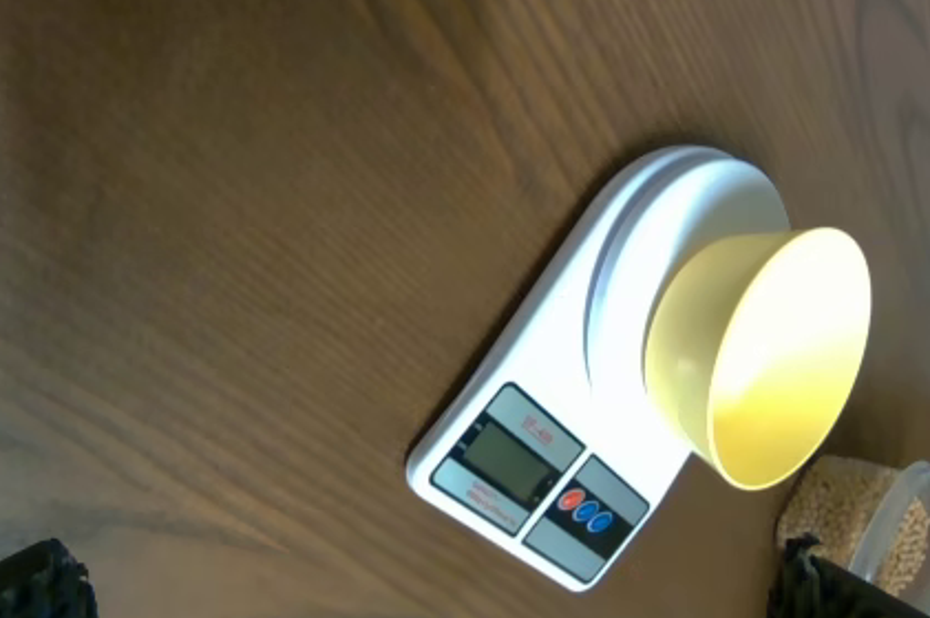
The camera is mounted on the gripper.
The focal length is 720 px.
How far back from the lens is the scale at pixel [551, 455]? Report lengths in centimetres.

The camera is 33.3 centimetres from the scale at pixel [551, 455].

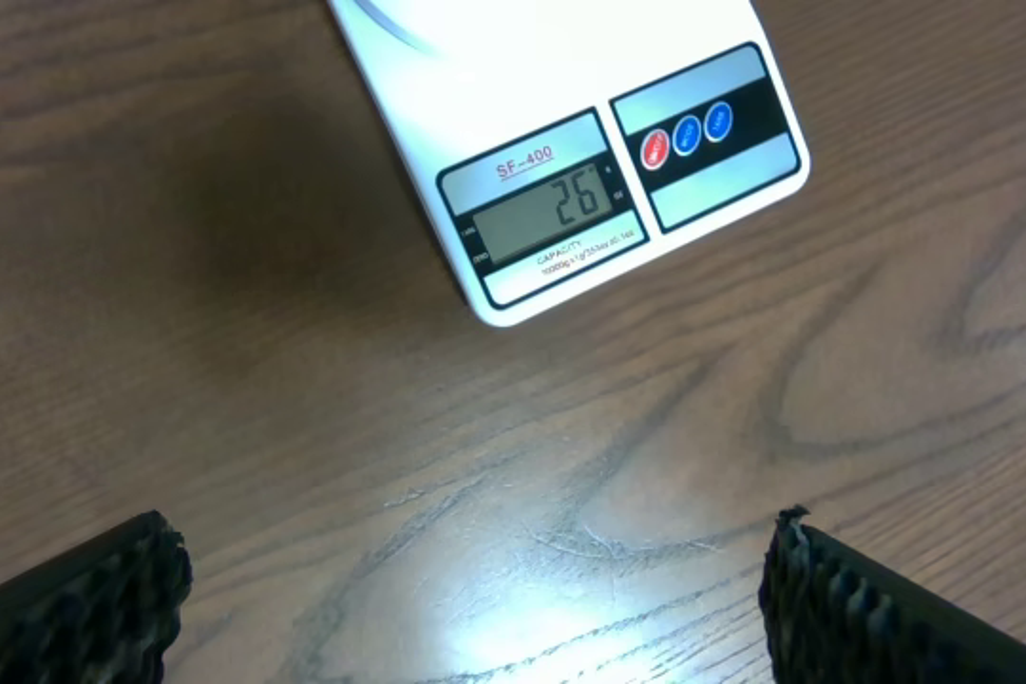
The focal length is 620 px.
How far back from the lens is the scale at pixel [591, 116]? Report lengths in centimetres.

The camera is 23.3 centimetres from the scale at pixel [591, 116].

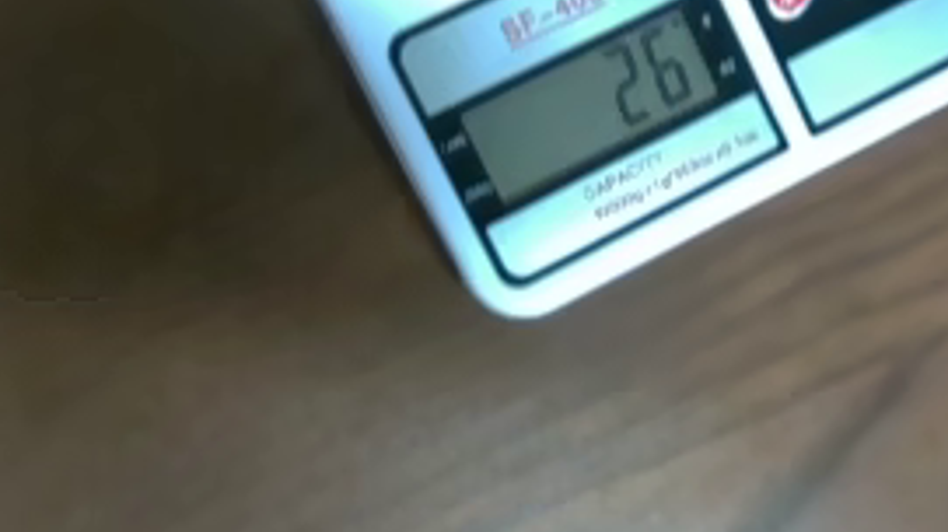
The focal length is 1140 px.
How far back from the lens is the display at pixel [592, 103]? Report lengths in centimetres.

The camera is 23.2 centimetres from the display at pixel [592, 103].

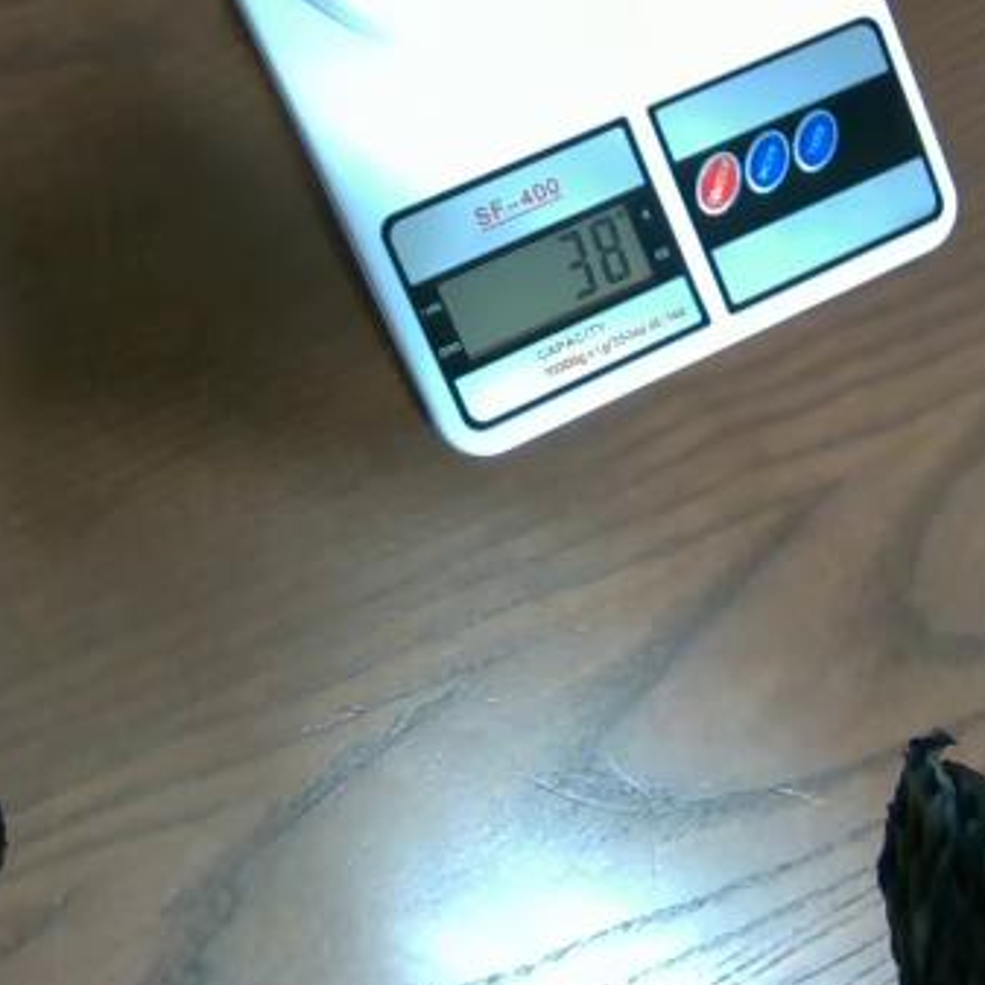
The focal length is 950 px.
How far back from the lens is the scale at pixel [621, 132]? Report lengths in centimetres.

The camera is 23.3 centimetres from the scale at pixel [621, 132].

